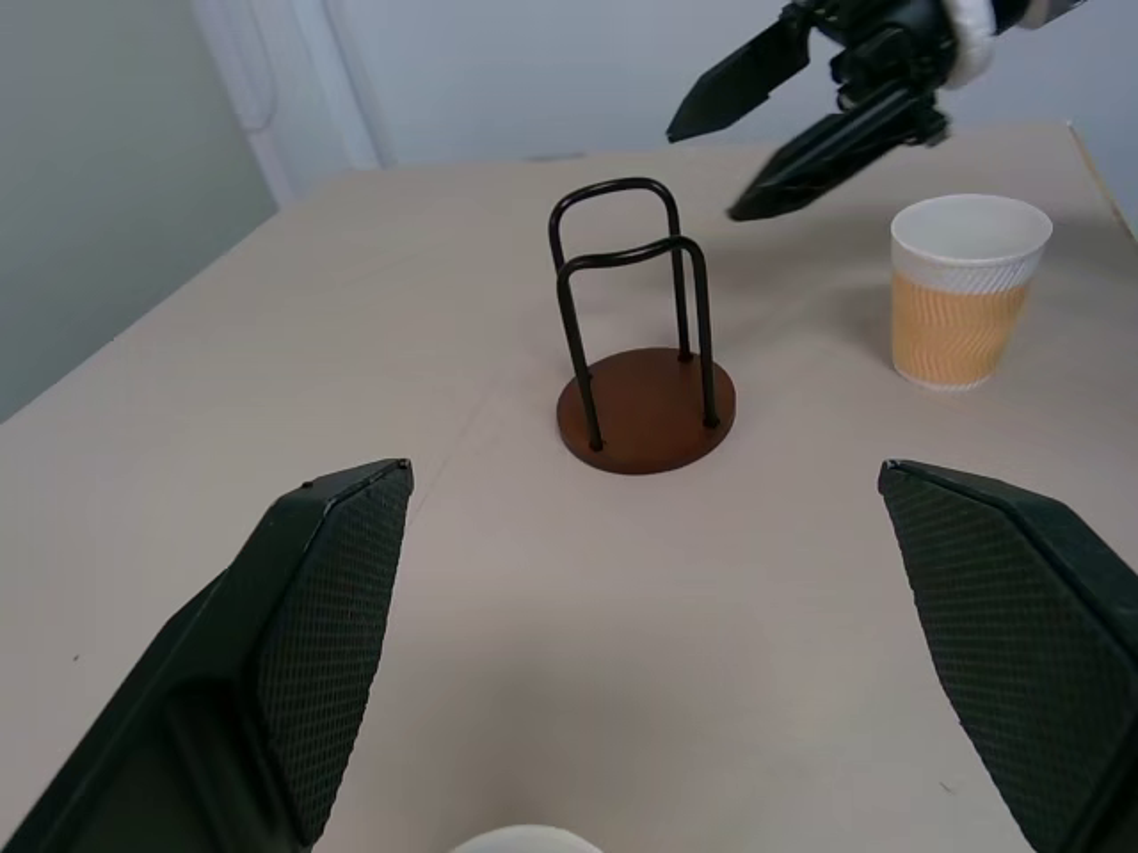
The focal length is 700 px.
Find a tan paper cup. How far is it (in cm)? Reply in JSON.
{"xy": [962, 274], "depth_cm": 31.4}
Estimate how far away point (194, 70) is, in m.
0.897
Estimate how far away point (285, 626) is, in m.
0.063
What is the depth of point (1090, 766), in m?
0.062
